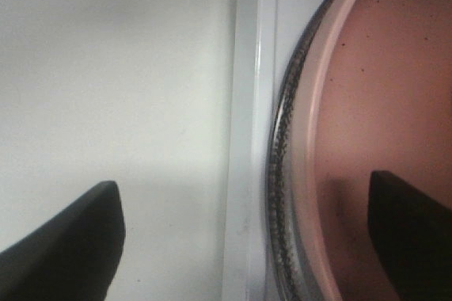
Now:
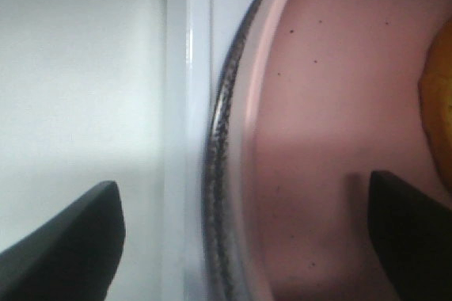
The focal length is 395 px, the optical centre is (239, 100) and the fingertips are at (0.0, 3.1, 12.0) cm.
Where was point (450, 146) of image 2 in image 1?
out of view
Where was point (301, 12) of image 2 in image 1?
[352, 28]
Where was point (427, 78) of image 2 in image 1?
out of view
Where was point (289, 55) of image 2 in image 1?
[339, 64]
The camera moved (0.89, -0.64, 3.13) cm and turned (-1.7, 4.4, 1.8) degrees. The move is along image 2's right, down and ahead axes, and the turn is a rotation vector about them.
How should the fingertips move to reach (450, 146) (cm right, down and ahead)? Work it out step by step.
Match in image 1: out of view, so can't triangulate
Estimated depth: about 14.1 cm
Right of the camera = (x - centre x) * depth / focal length = (450 - 239) * 14.1 / 395 = 7.5 cm
Down from the camera = (y - centre y) * depth / focal length = (146 - 100) * 14.1 / 395 = 1.6 cm
From the fingertips = (right, down, depth) - fingertips = (7.5, 1.6, 14.1) - (0.0, 3.1, 12.0) = (7.5, -1.5, 2.1) cm
Would the fingertips close on that exact spot? no
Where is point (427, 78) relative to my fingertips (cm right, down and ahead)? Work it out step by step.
Match in image 1: out of view, so can't triangulate
Estimated depth: about 15.1 cm
Right of the camera = (x - centre x) * depth / focal length = (427 - 239) * 15.1 / 395 = 7.2 cm
Down from the camera = (y - centre y) * depth / focal length = (78 - 100) * 15.1 / 395 = -0.8 cm
From the fingertips = (right, down, depth) - fingertips = (7.2, -0.8, 15.1) - (0.0, 3.1, 12.0) = (7.2, -3.9, 3.1) cm
Would the fingertips close on that exact spot? no
